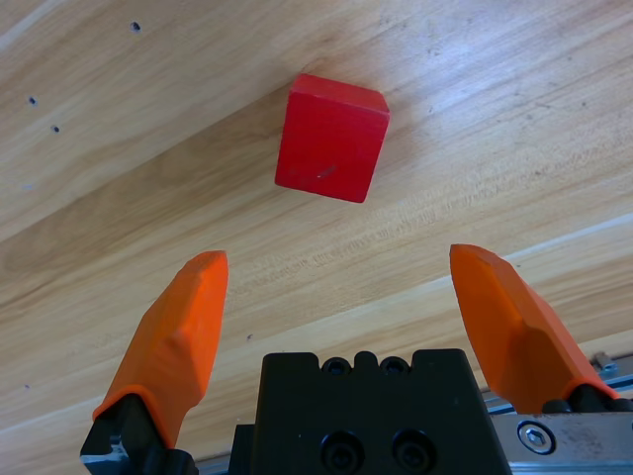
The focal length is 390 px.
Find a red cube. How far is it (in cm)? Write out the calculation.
Pixel: (331, 139)
Edge pixels: (283, 127), (380, 149)
Span in the image = √((380 − 283)² + (149 − 127)²) = 99 px
Real span ≈ 3.9 cm
Distance from the camera = focal length × real span ÷ span in the image = 390 × 3.9 ÷ 99 = 15.4 cm
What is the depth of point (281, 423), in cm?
6.6
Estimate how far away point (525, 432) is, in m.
0.069
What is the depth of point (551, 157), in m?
0.193
